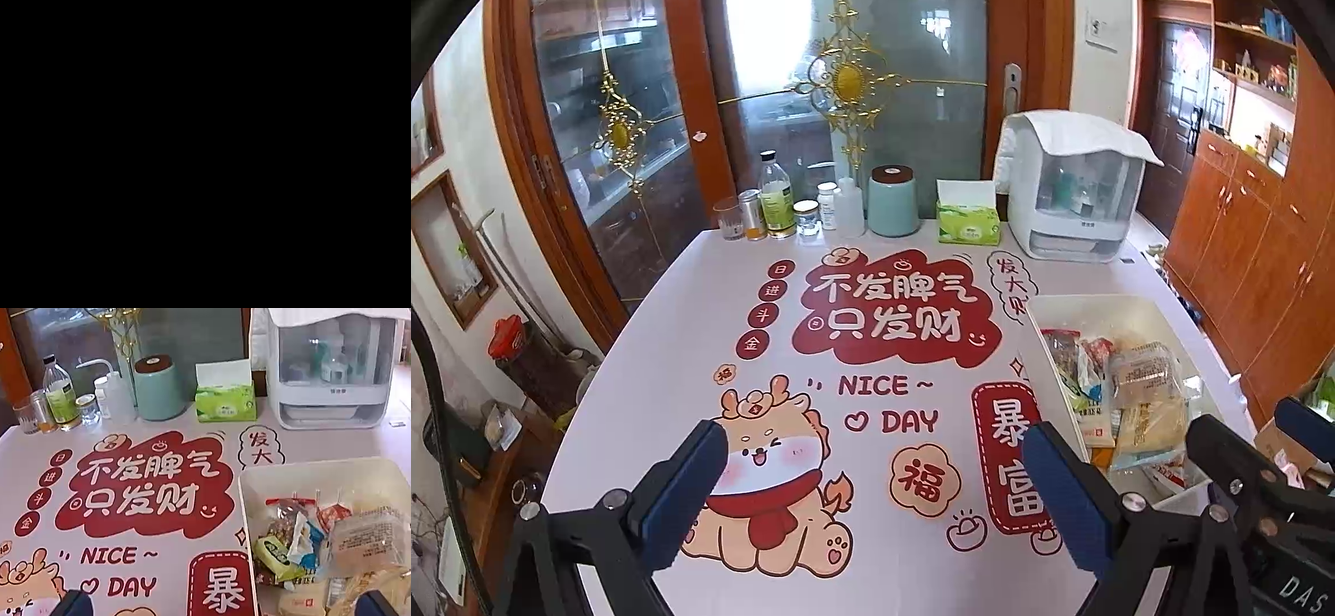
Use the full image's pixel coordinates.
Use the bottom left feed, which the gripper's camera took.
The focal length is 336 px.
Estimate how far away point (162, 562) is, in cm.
47.4
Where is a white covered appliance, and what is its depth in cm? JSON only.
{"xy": [326, 361], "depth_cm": 58.8}
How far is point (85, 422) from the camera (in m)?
0.80
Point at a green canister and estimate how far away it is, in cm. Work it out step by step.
Position in the image: (155, 389)
Edges: (135, 394), (181, 381)
Span in the image = sqrt((181 - 135)^2 + (394 - 381)^2) = 48 px
Actual span ≈ 10.9 cm
Depth = focal length * actual span / span in the image = 336 * 10.9 / 48 = 76.3 cm
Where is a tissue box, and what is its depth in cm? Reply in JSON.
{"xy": [224, 399], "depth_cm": 70.0}
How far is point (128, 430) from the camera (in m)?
0.75
